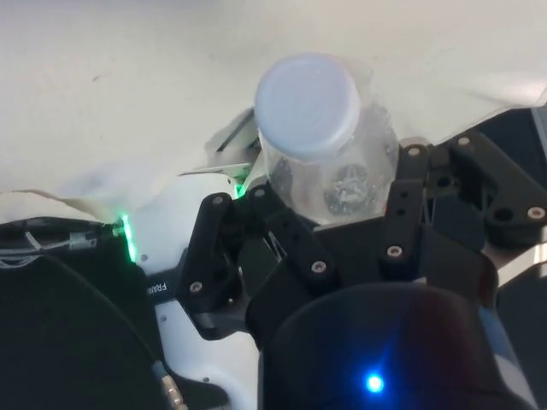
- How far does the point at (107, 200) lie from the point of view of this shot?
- Close to 60.7 cm.
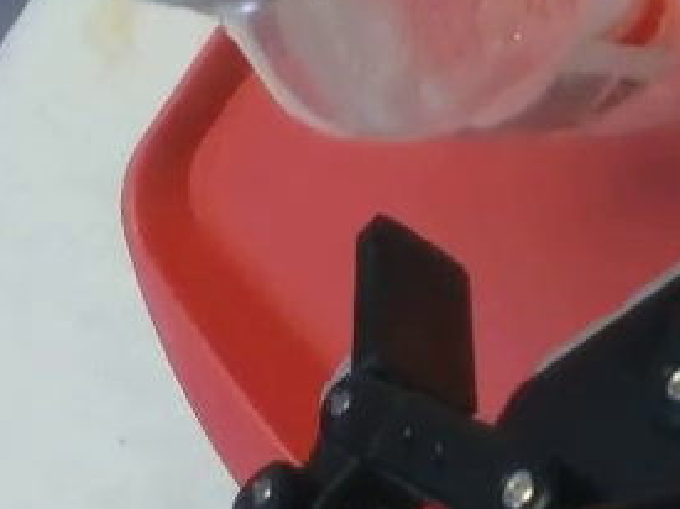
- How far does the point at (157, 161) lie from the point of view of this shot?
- Close to 46.7 cm.
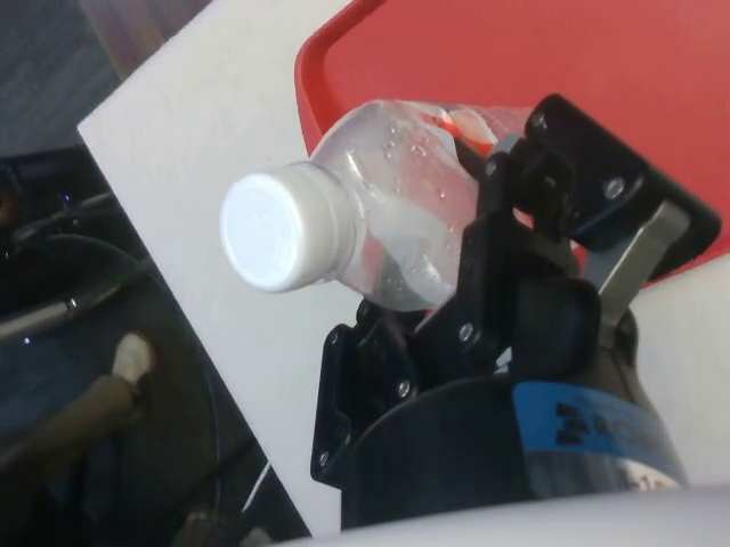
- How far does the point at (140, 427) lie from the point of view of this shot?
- Close to 186.7 cm.
